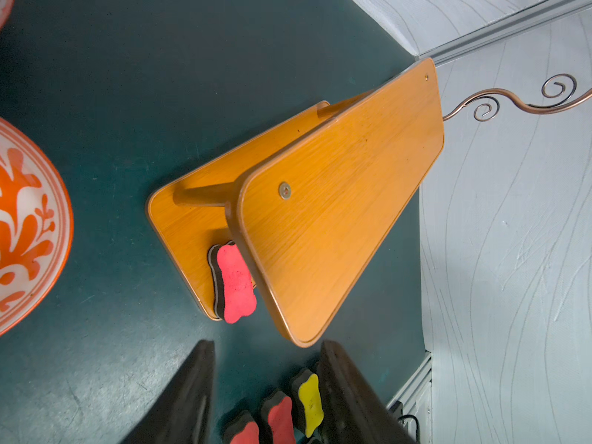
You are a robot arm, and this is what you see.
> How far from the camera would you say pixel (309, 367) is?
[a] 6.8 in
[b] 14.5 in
[b] 14.5 in
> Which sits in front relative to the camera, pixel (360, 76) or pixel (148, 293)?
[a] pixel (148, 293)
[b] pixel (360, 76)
[a] pixel (148, 293)
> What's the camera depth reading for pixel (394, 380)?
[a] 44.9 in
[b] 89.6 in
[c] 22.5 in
[c] 22.5 in
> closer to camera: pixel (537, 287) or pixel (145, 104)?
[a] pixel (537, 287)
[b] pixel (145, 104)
[b] pixel (145, 104)
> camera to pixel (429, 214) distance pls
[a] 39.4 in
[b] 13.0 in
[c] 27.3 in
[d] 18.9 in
[c] 27.3 in
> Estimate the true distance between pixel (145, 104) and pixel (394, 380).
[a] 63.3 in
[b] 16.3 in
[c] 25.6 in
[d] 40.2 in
[c] 25.6 in
